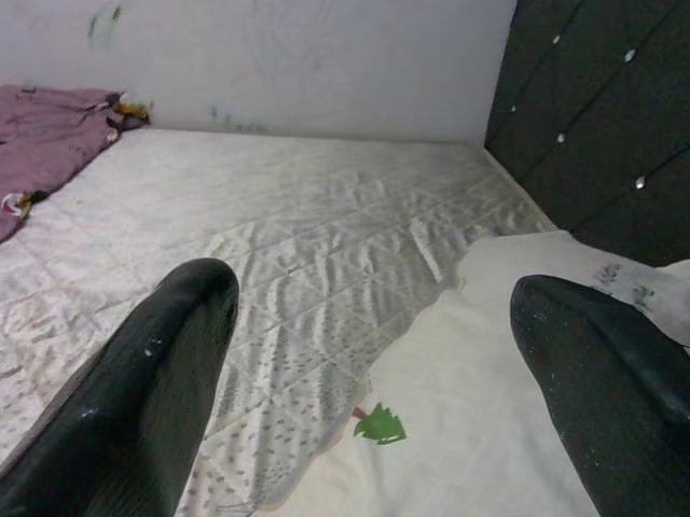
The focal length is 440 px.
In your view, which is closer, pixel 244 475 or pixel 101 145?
pixel 244 475

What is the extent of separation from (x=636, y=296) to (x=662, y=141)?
12.87 inches

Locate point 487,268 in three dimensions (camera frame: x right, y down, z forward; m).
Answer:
(0.176, 0.012, 0.549)

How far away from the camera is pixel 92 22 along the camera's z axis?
117.6 cm

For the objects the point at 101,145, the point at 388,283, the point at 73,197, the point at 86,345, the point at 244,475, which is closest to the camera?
the point at 244,475

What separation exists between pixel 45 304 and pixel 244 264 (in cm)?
29.5

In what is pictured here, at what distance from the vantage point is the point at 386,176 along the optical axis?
3.664 feet

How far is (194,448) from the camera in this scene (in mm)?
82

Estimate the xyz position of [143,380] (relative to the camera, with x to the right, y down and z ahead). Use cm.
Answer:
(-2.8, 1.7, 6.1)

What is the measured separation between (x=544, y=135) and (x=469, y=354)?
2.562 feet

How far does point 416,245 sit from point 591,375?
0.790m

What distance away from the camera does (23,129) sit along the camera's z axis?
1.117 metres

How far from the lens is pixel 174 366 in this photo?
68mm

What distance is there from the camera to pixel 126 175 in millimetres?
1023

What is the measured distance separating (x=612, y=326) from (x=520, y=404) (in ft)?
1.003

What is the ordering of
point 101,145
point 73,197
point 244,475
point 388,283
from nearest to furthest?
point 244,475 → point 388,283 → point 73,197 → point 101,145

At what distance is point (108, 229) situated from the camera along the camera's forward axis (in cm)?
82.4

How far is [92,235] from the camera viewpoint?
0.807m

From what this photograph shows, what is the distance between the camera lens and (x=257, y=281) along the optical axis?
721 mm

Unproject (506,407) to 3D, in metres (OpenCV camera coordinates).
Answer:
(0.125, 0.117, 0.344)

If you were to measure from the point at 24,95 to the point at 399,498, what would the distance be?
4.757 feet

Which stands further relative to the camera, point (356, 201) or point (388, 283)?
point (356, 201)
